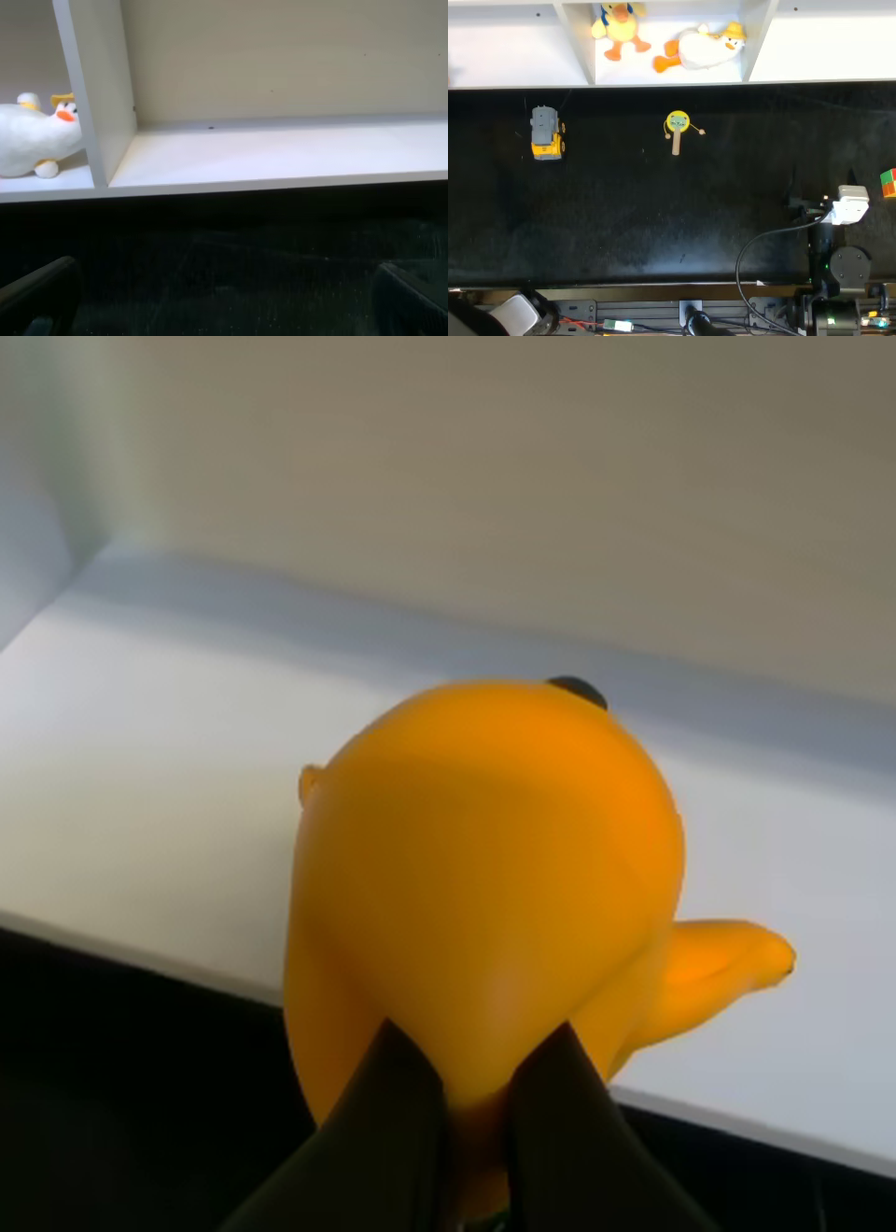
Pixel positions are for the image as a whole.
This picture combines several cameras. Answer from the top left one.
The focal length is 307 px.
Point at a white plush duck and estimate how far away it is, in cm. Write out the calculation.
Pixel: (27, 138)
Edges: (3, 104), (6, 175)
Span in the image = √((6 − 3)² + (175 − 104)²) = 71 px
Real span ≈ 7.3 cm
Distance from the camera = focal length × real span / span in the image = 307 × 7.3 / 71 = 31.6 cm
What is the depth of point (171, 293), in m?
0.300
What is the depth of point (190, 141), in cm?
40.9
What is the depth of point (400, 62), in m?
0.468
